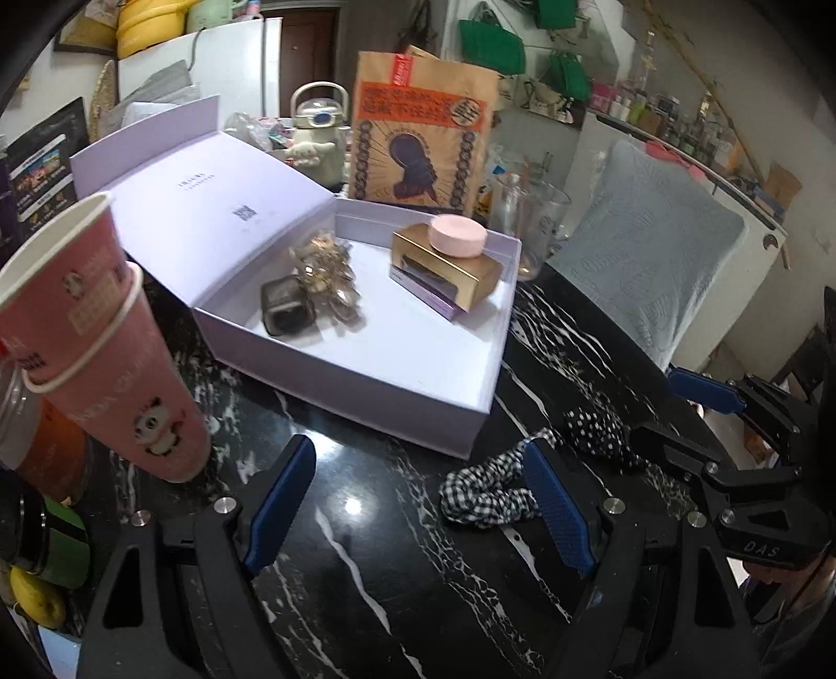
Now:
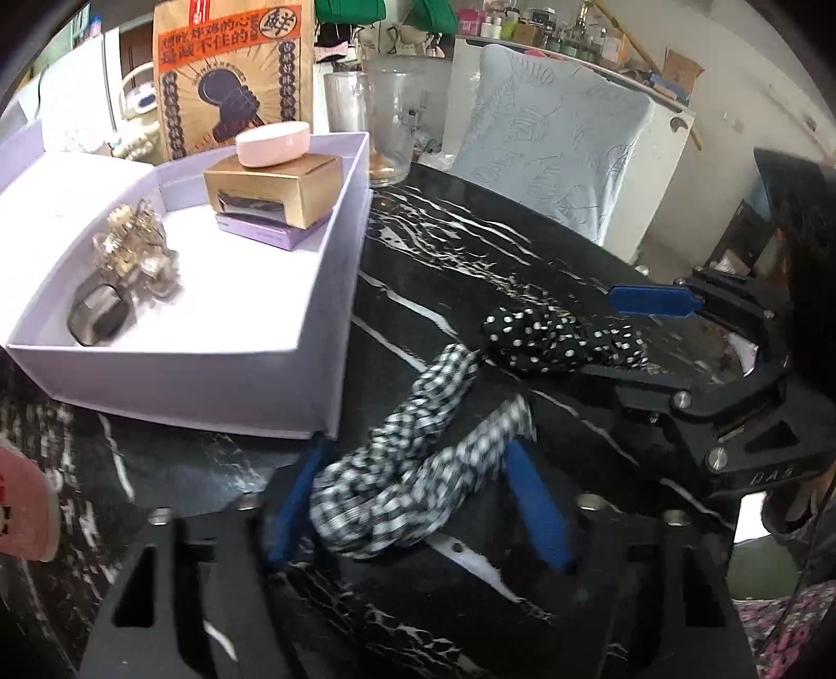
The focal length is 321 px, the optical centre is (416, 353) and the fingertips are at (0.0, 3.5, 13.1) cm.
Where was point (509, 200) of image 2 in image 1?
[605, 315]
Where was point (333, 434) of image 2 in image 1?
[467, 456]
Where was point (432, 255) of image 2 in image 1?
[544, 354]
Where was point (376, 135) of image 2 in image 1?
[524, 239]
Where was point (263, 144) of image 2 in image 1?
[453, 240]
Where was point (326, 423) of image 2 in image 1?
[469, 450]
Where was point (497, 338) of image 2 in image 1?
[572, 426]
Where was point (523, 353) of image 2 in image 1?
[584, 439]
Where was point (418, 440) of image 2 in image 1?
[510, 474]
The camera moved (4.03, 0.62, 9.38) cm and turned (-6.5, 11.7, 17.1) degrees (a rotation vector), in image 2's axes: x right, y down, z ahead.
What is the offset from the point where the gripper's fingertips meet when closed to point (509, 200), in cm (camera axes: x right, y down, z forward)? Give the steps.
Same point in image 1: (605, 315)
Lens distortion: too large to triangulate
Estimated depth ≈ 27.0 cm
Right of the camera ≈ 8.7 cm
Down from the camera ≈ -14.5 cm
Offset = (right, down, depth) - fingertips = (8.7, -14.5, 27.0) - (0.0, 3.5, 13.1) = (8.7, -18.0, 13.9) cm
Would the fingertips close on that exact spot? no
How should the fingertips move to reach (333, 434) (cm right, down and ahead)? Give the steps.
Same point in image 1: (467, 456)
Lens distortion: too large to triangulate
Estimated depth ≈ 12.3 cm
Right of the camera ≈ -3.3 cm
Down from the camera ≈ 3.2 cm
Offset = (right, down, depth) - fingertips = (-3.3, 3.2, 12.3) - (0.0, 3.5, 13.1) = (-3.3, -0.3, -0.8) cm
Would the fingertips close on that exact spot? maybe
